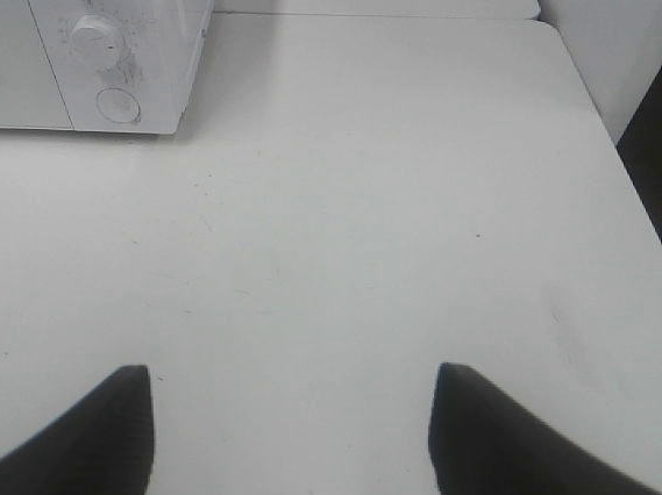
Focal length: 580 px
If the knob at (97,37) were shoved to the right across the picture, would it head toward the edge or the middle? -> The middle
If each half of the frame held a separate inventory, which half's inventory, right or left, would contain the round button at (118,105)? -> Left
